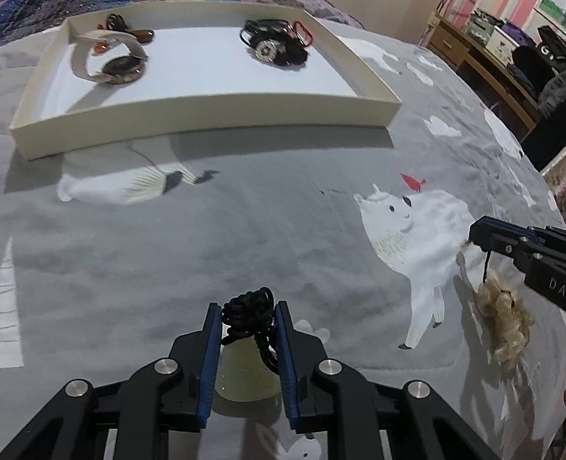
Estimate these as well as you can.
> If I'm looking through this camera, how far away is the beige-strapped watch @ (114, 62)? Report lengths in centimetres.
20.8 centimetres
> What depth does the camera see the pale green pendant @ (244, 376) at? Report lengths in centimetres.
12.1 centimetres
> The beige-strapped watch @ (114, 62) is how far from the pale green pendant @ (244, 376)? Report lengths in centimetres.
27.7 centimetres
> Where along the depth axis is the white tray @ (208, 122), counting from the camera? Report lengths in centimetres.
19.9 centimetres
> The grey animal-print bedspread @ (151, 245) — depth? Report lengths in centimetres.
15.1 centimetres
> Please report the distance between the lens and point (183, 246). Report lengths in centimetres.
15.7 centimetres
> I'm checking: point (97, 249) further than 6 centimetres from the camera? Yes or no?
yes
